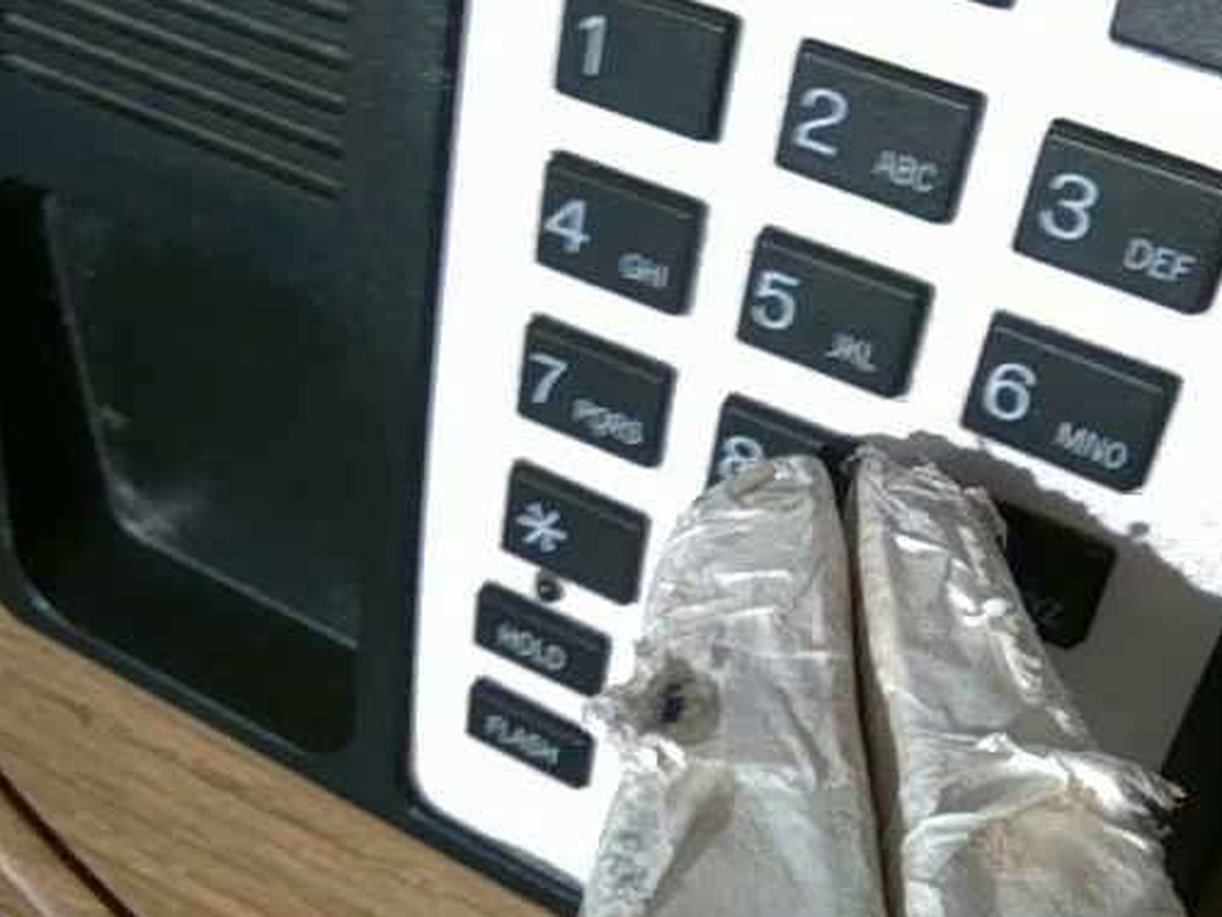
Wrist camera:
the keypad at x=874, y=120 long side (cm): 1.5
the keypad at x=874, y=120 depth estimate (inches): 4.7
